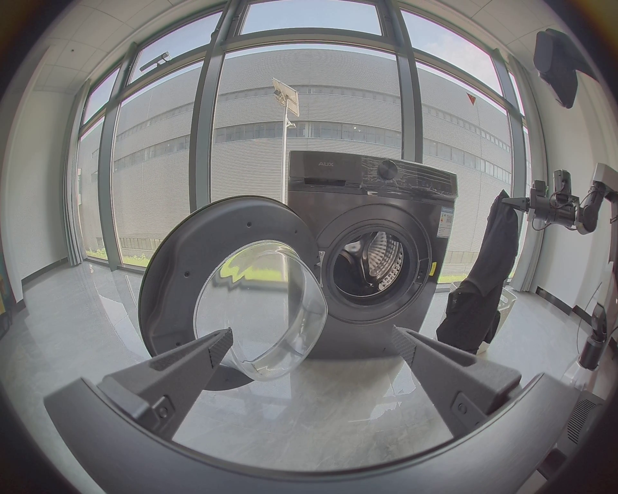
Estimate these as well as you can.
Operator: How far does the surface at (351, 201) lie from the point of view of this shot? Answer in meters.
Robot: About 0.484m from the camera.
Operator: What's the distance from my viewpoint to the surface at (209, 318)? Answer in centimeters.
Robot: Roughly 23.8cm.
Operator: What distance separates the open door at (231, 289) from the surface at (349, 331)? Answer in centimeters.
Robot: 53.4cm or so.
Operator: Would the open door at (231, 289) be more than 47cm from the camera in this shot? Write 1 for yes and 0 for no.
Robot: 0
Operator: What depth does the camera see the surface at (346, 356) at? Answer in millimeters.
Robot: The depth is 666mm.
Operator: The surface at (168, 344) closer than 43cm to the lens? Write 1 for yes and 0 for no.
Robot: 1
